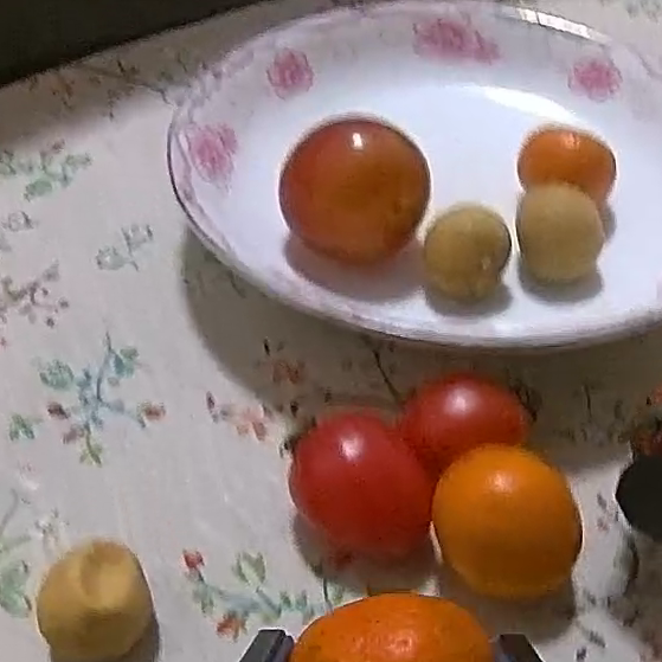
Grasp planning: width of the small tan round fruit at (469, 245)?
roughly 2.5 cm

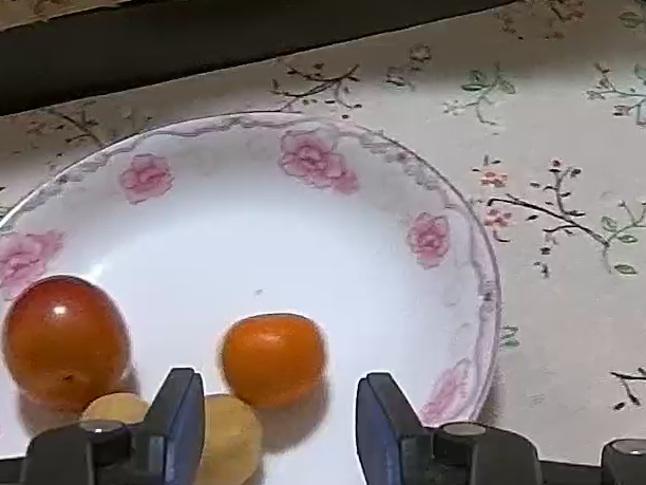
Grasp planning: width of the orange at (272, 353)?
roughly 3.0 cm

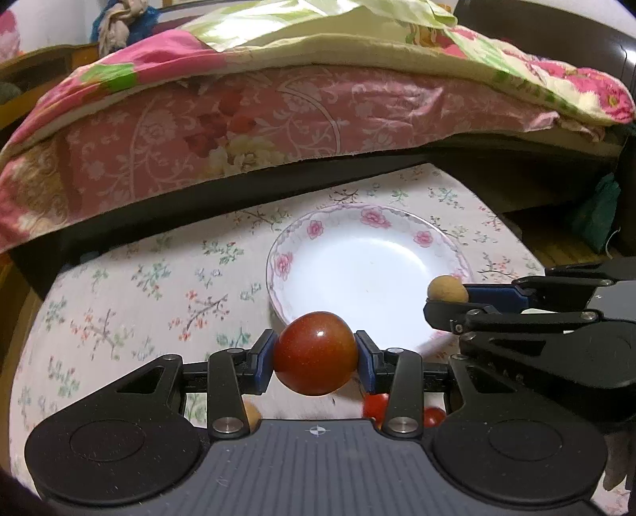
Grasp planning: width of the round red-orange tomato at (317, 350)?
roughly 3.9 cm

